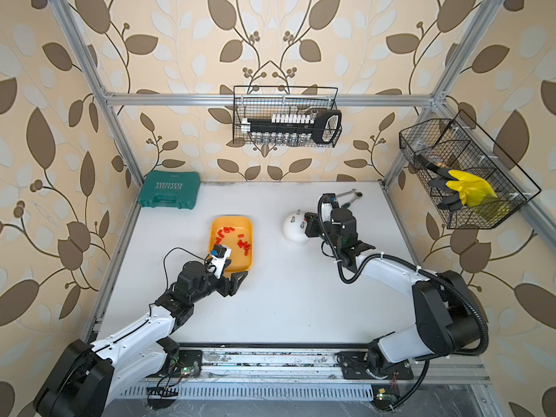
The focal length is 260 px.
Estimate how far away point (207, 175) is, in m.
1.238
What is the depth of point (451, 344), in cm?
43.3
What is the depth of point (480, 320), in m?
0.405
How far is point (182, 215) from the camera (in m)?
1.116
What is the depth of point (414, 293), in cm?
46.8
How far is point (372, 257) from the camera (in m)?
0.602
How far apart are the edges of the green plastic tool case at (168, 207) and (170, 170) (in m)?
0.189
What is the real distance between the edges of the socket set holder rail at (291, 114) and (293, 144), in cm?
10.8
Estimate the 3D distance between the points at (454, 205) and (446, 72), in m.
0.515
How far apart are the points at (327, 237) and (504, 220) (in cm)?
43.7
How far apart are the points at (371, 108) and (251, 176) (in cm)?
57.2
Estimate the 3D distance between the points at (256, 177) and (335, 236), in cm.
62.4
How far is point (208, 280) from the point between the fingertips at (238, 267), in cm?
13.2
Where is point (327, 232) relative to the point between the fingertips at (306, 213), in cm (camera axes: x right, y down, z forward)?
3.3, 5.2, -13.2
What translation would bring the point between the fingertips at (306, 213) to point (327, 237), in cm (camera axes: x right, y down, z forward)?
3.1, 6.7, -14.6
